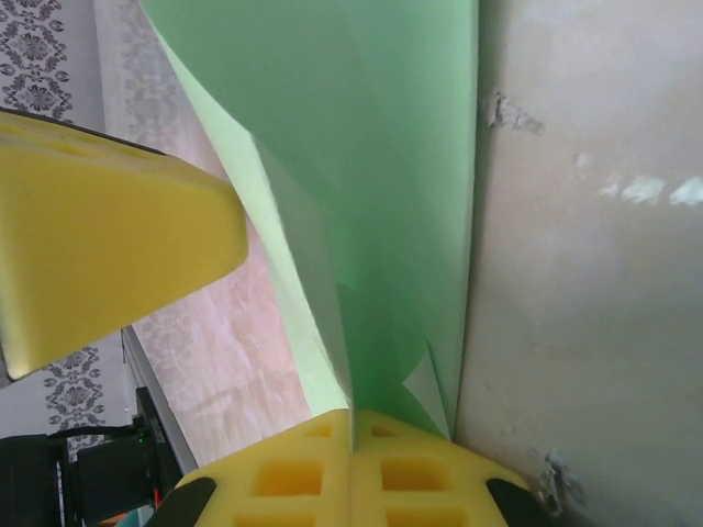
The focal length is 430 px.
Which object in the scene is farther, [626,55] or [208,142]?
[208,142]

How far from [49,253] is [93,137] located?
0.047 meters

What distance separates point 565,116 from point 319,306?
0.049m

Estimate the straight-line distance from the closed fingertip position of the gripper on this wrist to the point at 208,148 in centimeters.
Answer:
14.3

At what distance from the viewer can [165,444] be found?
0.364 m

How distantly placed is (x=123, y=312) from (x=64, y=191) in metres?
0.020

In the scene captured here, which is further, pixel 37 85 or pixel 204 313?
pixel 37 85

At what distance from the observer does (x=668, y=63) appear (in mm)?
46

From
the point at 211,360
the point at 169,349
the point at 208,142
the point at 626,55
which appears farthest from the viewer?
the point at 169,349

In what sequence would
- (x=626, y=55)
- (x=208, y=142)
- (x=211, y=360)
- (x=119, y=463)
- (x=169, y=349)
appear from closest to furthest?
(x=626, y=55) → (x=208, y=142) → (x=211, y=360) → (x=169, y=349) → (x=119, y=463)

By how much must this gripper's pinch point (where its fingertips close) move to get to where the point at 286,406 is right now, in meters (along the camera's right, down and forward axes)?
(-0.023, 0.011, 0.051)

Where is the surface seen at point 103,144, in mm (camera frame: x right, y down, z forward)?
(-55, -27, 94)

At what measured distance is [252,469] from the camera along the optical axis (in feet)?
0.220

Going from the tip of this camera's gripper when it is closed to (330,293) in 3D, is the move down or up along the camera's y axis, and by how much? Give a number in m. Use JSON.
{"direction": "up", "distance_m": 0.031}

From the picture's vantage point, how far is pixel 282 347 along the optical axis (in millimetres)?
141

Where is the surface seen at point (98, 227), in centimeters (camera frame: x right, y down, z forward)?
(-3.8, -0.6, 6.5)

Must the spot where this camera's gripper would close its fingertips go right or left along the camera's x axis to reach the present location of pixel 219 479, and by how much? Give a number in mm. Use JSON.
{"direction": "left", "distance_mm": 20}

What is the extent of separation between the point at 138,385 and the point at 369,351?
51.1 cm

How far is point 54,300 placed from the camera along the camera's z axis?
2.45 inches

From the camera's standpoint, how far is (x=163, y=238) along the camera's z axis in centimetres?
7.1

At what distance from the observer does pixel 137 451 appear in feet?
1.194

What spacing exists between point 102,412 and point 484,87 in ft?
2.360

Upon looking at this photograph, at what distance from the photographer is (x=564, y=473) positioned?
0.061 m

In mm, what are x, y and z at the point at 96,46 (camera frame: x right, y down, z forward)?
(-326, -283, 544)

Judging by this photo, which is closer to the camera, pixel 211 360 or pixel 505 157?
pixel 505 157

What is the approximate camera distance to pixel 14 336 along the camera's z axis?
0.198 ft

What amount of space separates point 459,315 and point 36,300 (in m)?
0.065
